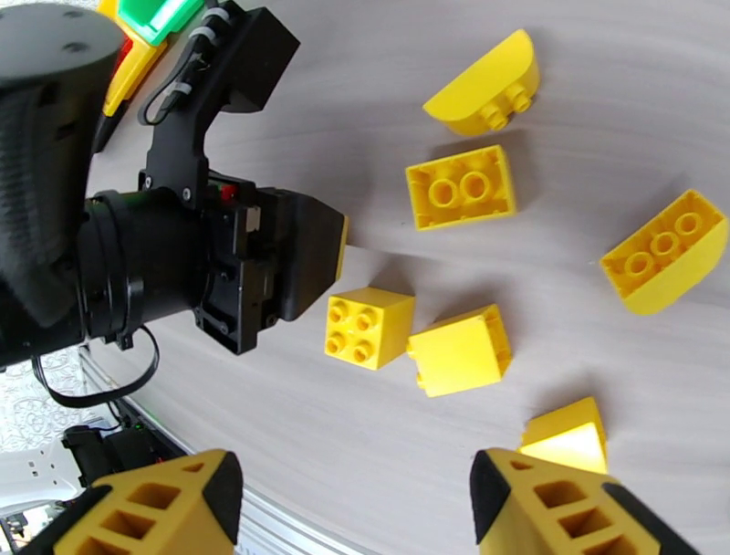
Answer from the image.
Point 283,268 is 68 mm above the work surface.
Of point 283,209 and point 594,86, point 283,209 is higher.
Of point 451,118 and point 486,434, point 451,118 is higher.
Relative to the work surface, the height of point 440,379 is 31 mm.
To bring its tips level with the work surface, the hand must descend 121 mm.
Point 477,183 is 18 mm above the work surface.
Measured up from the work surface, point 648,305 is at 31 mm.
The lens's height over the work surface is 194 mm.
